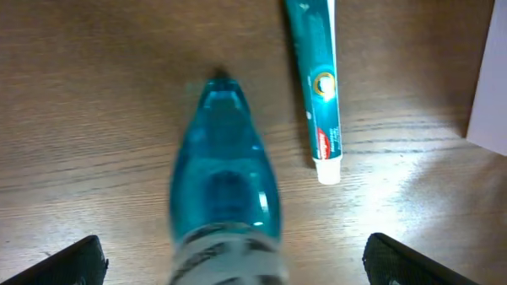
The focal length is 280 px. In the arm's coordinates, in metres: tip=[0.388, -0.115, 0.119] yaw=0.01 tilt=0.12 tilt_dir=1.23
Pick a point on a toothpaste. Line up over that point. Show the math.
Toothpaste: at (310, 13)
Where the gripper would land: (230, 139)
Error right in the picture ≈ 0.052 m
Error up in the picture ≈ 0.089 m
Picture right, in the arm's axes = (cos(yaw), sin(yaw)) = (cos(0.01), sin(0.01)) = (1.000, 0.010)
Picture up, in the arm's axes = (-sin(yaw), cos(yaw)) = (-0.010, 1.000)
Move = error right * picture right + error up * picture up = 0.052 * (1.000, 0.010) + 0.089 * (-0.010, 1.000) = (0.051, 0.090) m
Target = tip + move = (0.388, -0.115) + (0.051, 0.090) = (0.439, -0.025) m
Length of the move = sqrt(0.051^2 + 0.090^2) = 0.103 m
Lined up to begin with (within 0.02 m)? 0.103 >= 0.02, so no
